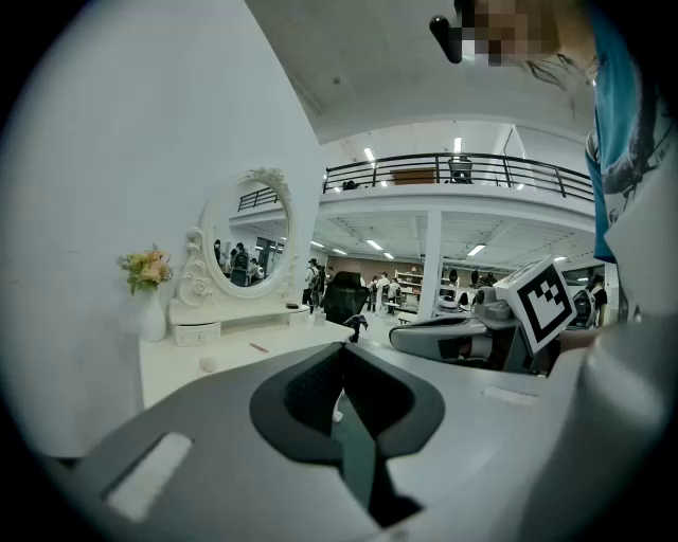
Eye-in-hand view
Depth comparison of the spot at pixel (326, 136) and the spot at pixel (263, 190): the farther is the spot at pixel (326, 136).
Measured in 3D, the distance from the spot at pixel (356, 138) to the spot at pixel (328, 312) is 4.82 m.
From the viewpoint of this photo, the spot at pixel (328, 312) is 1.77 m away.
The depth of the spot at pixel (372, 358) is 0.08 m.
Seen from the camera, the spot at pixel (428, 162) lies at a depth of 2.52 m.
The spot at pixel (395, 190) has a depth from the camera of 2.58 m.
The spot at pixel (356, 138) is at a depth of 3.91 m.
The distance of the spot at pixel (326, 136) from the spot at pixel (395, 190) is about 2.62 m.
